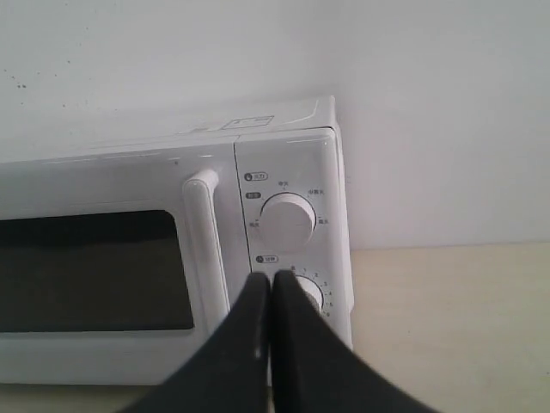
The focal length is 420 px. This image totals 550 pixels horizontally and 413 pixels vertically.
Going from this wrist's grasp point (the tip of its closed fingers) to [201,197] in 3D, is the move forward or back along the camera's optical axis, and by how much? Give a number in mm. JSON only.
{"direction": "forward", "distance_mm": 214}

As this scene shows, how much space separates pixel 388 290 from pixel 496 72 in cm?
32.6

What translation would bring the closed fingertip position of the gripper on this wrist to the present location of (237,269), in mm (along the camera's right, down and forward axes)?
(-31, 38, 252)

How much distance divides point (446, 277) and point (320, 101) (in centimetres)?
29.9

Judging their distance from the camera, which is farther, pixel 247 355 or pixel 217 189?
pixel 217 189

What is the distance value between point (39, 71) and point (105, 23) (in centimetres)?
13.6

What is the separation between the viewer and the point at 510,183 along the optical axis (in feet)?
2.05

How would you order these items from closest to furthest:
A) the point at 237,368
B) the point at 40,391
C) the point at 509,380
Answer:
the point at 237,368 < the point at 509,380 < the point at 40,391

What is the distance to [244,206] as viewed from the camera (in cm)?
35.2

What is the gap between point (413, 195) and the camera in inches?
25.58

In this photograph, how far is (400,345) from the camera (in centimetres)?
46.9

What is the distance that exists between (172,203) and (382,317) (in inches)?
12.22

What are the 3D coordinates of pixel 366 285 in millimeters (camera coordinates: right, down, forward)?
(130, 134, 597)

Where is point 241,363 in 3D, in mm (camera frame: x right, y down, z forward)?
(-5, 30, 73)

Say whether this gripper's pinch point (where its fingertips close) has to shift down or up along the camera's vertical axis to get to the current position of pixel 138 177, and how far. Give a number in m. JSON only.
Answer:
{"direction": "up", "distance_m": 0.042}

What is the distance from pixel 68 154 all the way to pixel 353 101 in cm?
39.2

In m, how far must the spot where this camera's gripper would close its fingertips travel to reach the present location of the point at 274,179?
0.22

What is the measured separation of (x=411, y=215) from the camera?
2.170ft

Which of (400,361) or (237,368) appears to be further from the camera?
(400,361)

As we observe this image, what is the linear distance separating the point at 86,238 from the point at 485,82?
1.738 feet

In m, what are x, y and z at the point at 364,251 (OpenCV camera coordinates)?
(0.149, 0.102, 0.695)

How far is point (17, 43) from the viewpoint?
0.64m

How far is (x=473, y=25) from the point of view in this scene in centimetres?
55.7

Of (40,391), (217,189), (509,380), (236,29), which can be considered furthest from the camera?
(236,29)

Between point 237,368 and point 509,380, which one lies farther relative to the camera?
point 509,380

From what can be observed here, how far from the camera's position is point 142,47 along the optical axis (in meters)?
0.62

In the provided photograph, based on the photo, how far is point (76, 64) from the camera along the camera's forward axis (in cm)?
64.3
